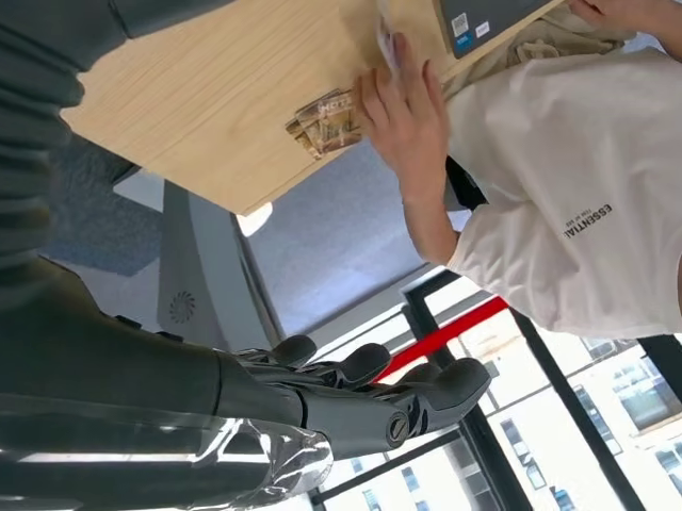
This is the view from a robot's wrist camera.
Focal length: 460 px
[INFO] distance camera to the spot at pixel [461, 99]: 65.2 cm.
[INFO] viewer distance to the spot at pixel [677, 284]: 53.4 cm.
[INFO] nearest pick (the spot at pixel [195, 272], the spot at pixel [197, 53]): The spot at pixel [197, 53].
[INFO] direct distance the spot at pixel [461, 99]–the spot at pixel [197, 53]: 39.1 cm.
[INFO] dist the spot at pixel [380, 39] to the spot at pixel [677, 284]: 45.3 cm.
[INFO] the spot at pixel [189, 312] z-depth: 123.3 cm.
